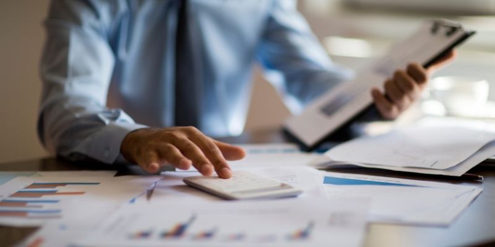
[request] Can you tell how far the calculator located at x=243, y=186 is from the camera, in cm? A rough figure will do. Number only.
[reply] 106
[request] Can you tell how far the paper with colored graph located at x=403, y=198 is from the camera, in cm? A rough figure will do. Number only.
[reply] 105
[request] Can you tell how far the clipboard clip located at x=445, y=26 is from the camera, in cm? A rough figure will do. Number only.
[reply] 148
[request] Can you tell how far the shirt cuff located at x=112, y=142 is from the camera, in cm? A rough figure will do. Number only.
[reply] 127
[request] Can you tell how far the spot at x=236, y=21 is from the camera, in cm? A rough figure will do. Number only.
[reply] 193
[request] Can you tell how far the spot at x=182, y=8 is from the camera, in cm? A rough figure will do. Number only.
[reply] 178
